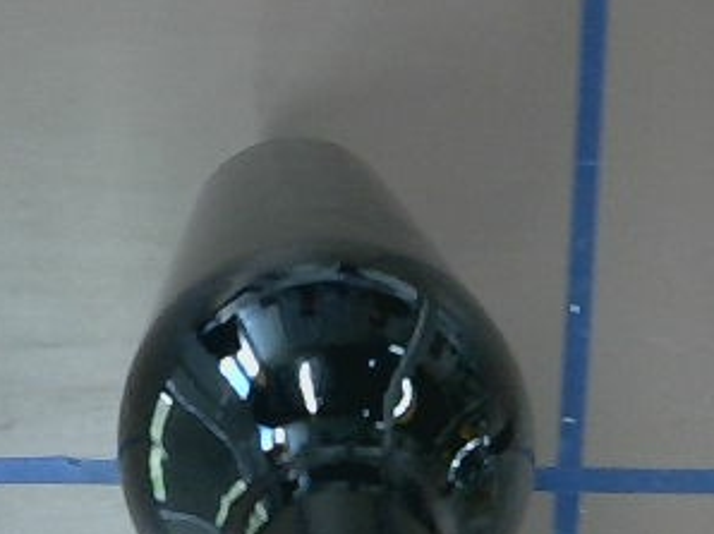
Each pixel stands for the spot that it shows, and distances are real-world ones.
distance the point at [693, 96] to the point at [324, 324] ... 288 mm
depth to the point at [674, 523] ... 443 mm
point-to-point distance the point at [569, 377]–the point at [674, 523] ... 72 mm
